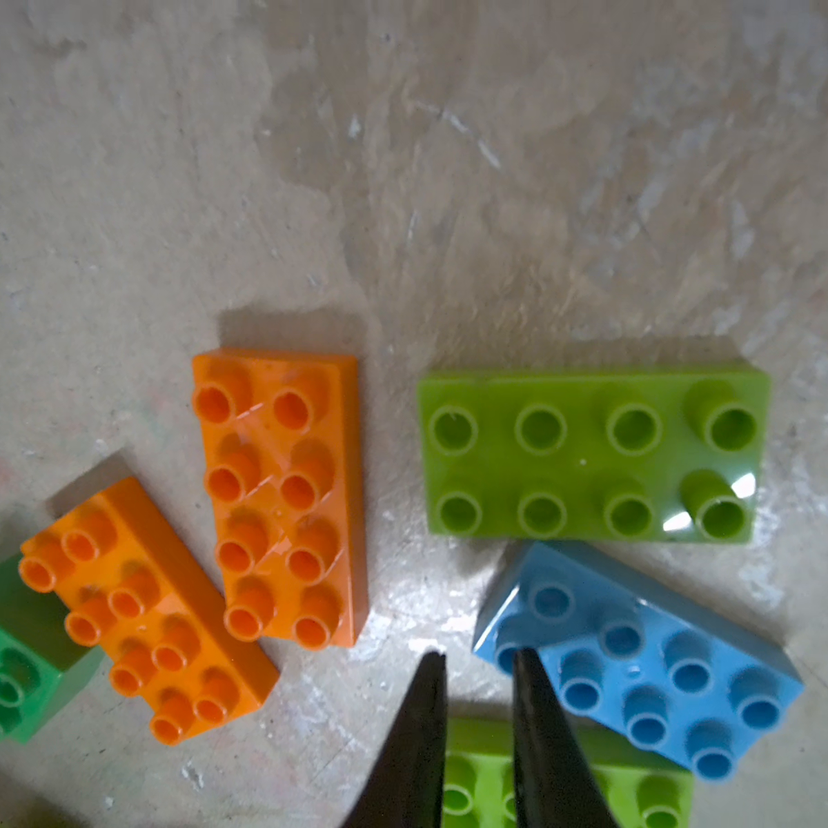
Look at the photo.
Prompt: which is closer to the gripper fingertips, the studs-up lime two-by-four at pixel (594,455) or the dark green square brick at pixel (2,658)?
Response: studs-up lime two-by-four

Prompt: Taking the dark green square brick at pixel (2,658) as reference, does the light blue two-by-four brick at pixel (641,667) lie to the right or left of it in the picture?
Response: right

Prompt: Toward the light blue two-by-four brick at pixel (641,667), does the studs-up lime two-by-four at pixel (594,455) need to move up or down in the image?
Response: down

